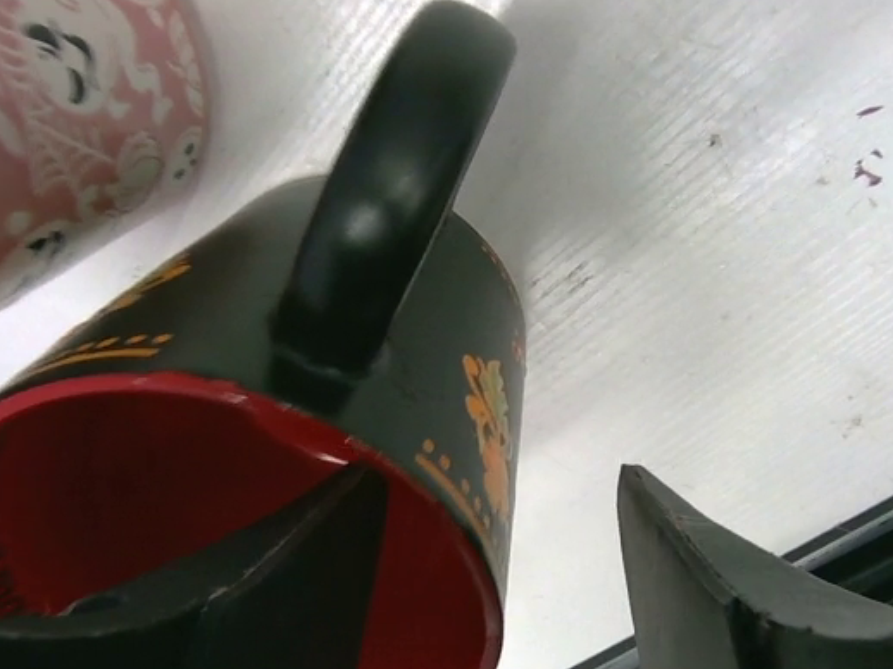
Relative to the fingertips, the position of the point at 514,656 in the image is lower.
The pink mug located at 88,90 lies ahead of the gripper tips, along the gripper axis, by 44mm.
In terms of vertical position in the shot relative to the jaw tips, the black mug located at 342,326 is further up.
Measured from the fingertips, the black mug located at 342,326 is 58mm away.
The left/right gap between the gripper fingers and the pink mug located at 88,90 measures 78mm to the left.
